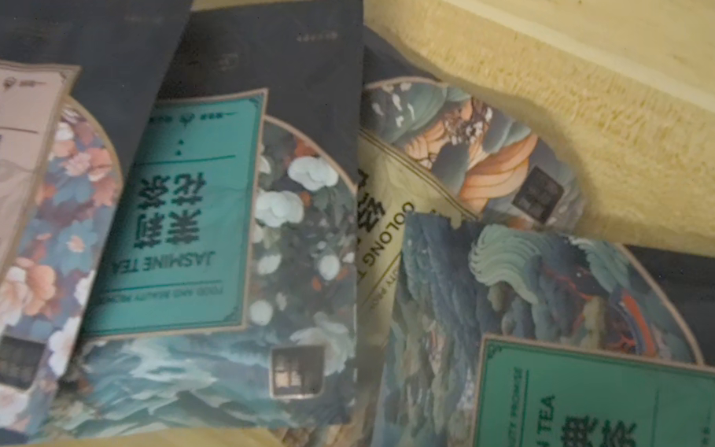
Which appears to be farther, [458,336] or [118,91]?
[118,91]

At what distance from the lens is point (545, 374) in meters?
0.093

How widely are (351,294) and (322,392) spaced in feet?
0.058

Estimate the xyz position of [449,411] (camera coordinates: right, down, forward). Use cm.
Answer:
(1.8, 3.3, 9.7)

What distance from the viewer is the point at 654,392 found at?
0.088 m

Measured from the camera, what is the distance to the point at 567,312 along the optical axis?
0.095 meters

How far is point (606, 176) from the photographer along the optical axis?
111 millimetres

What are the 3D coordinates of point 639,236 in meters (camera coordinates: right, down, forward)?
(0.061, 0.003, 0.105)

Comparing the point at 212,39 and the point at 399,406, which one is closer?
the point at 399,406

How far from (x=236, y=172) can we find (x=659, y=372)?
9.4cm

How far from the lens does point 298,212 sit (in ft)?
0.380

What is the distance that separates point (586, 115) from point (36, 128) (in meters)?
0.122

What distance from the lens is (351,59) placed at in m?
0.124

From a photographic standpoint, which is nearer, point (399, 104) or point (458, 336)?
point (458, 336)

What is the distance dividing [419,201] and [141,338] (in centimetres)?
6.0

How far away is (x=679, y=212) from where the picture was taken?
10.4cm

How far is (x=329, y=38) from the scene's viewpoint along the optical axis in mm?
127

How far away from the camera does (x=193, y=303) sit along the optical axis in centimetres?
11.6

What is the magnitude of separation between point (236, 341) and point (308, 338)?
0.045ft

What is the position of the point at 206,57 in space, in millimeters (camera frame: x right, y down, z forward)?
(-34, -37, 137)

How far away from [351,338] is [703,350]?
0.068 meters
